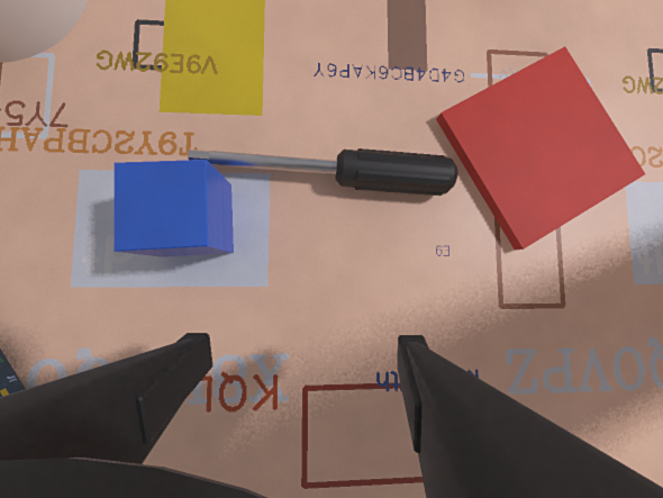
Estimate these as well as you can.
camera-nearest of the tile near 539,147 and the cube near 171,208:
The cube.
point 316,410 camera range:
146 mm.
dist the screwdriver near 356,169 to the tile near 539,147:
101 mm.
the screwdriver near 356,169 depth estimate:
138 mm.
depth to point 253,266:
151 mm.
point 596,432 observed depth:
149 mm.
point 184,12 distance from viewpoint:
161 mm.
